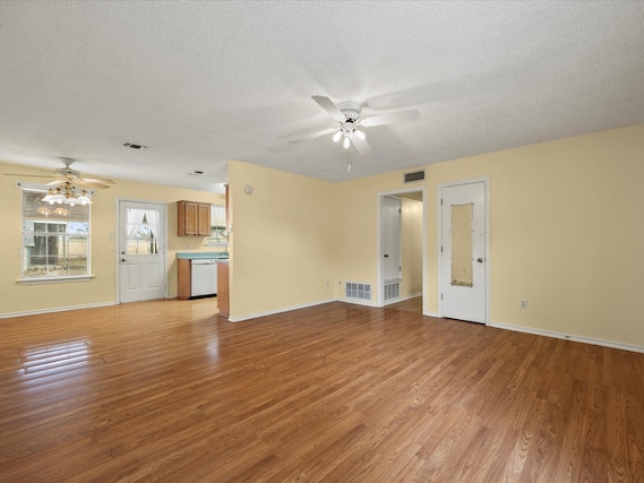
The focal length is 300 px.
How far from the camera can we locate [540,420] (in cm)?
204

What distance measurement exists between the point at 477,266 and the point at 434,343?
156 centimetres

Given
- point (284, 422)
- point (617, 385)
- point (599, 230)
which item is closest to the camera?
point (284, 422)

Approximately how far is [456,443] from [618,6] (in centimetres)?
268

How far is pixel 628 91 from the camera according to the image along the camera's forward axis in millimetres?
2573

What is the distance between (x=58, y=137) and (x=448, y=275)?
5655 mm

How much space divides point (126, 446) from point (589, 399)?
10.6 ft

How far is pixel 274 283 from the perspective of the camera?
17.5 feet

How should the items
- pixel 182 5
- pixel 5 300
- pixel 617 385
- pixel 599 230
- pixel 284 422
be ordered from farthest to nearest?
pixel 5 300, pixel 599 230, pixel 617 385, pixel 284 422, pixel 182 5

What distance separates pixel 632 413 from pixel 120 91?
467cm

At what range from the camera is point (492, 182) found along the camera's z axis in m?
4.35

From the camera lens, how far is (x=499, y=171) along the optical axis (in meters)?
4.29

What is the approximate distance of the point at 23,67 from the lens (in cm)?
229

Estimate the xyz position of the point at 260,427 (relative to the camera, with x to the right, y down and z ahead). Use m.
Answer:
(-0.40, 1.23, 2.01)

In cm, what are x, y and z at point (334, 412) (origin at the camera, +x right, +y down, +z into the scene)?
(9, 122, 218)

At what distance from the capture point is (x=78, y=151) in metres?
4.33

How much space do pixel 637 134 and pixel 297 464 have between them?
4.64 meters

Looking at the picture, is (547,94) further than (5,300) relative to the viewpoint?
No

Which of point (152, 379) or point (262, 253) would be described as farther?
point (262, 253)

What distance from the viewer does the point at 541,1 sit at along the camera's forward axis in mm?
1657

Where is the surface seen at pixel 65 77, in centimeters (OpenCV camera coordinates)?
(-203, -130, 243)

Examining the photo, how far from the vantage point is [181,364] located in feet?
10.0

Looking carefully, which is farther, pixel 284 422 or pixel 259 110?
pixel 259 110
